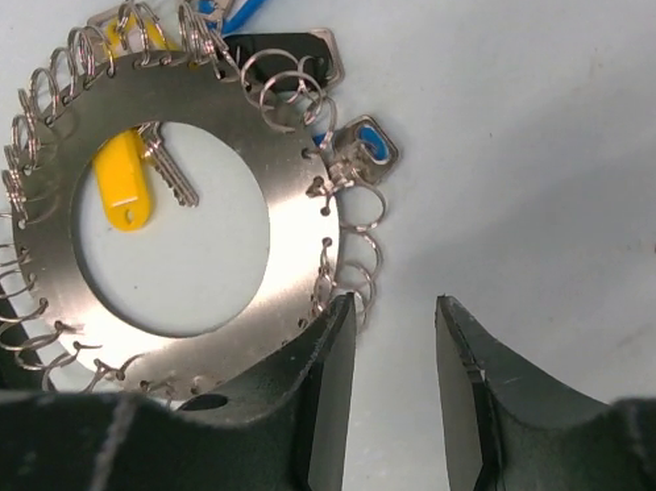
With x increasing toward the image's left edge, which of the yellow plastic tag @ (123, 184) or the black plastic tag @ (270, 44) has the larger x? Format: JSON
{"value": "the yellow plastic tag"}

Which way should the gripper drift, right or left, to bump into the yellow plastic tag @ (123, 184)? Format: JSON
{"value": "left"}

In pixel coordinates where y counts downward from the top row, which of the yellow plastic tag @ (123, 184) or the black plastic tag @ (270, 44) has the smaller y value? Format: JSON
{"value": "the black plastic tag"}

